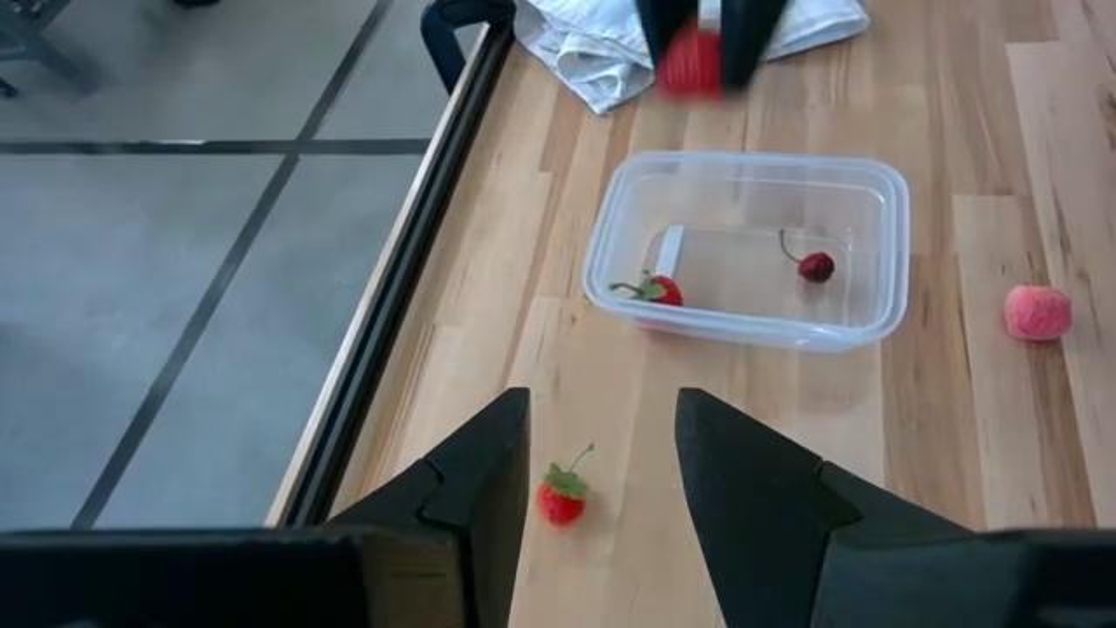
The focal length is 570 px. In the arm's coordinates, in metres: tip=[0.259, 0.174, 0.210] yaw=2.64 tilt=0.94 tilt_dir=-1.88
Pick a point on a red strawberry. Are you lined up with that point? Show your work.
Red strawberry: pixel (656, 290)
Where the gripper would land if lowered vertically: (695, 577)
Gap right in the image ~ -0.002 m
Gap up in the image ~ 0.171 m
Image right, in the arm's axes = (cos(yaw), sin(yaw)) = (cos(2.64), sin(2.64)) = (-0.877, 0.481)
Image up, in the arm's axes = (-sin(yaw), cos(yaw)) = (-0.481, -0.877)
Move = gap right * image right + gap up * image up = -0.002 * (-0.877, 0.481) + 0.171 * (-0.481, -0.877) = (-0.080, -0.151) m
New position = tip + move = (0.259, 0.174) + (-0.080, -0.151) = (0.179, 0.023) m
Length of the move = sqrt((-0.080)**2 + (-0.151)**2) = 0.171 m
Lined up (within 0.02 m)? 0.171 >= 0.02, so no
